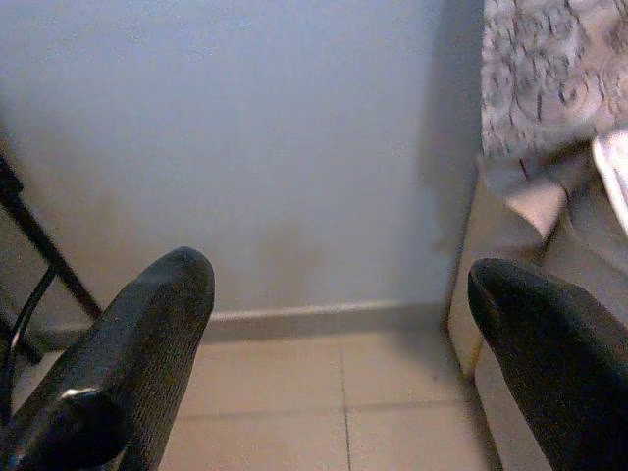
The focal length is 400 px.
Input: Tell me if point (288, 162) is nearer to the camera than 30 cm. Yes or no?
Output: No.
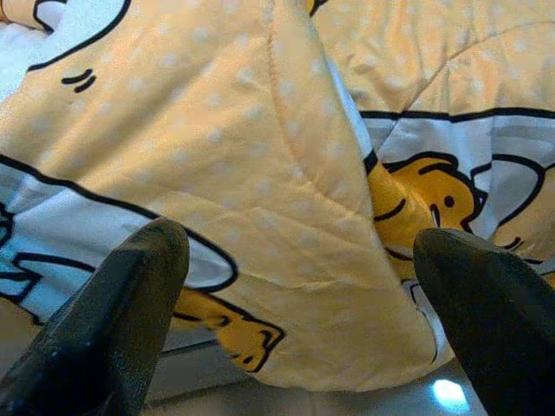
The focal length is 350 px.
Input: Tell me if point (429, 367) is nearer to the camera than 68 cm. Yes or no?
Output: Yes.
